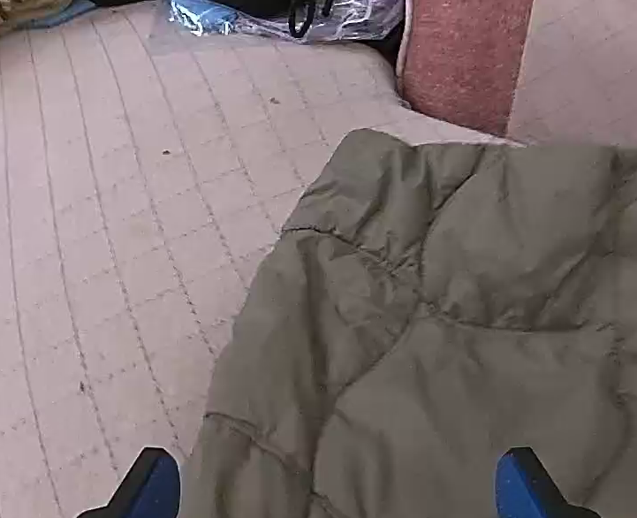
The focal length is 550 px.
1. The point at (73, 163) vs the pink quilted mattress near (5, 269): is the first one nearer the camera? (yes/no)
no
2. Is the point at (199, 308) nearer the camera than the point at (201, 87) is? (yes/no)
yes
3. What is the distance between the camera and the point at (231, 3) in millimetres? Reply in plain English.
From the viewpoint of this photo, the point at (231, 3) is 469 millimeters away.
4. From the camera, how far is the point at (96, 144) in millimetres? Reply in plain English.
In camera coordinates, the point at (96, 144) has a depth of 382 millimeters.
5. camera distance: the point at (209, 81) less than the point at (36, 206)? (yes/no)
no
6. Length of the straight line joining the pink quilted mattress near (5, 269) and the point at (199, 308) in millimetres? Reply in plain English.
A straight line from the pink quilted mattress near (5, 269) to the point at (199, 308) would be 136 millimeters long.
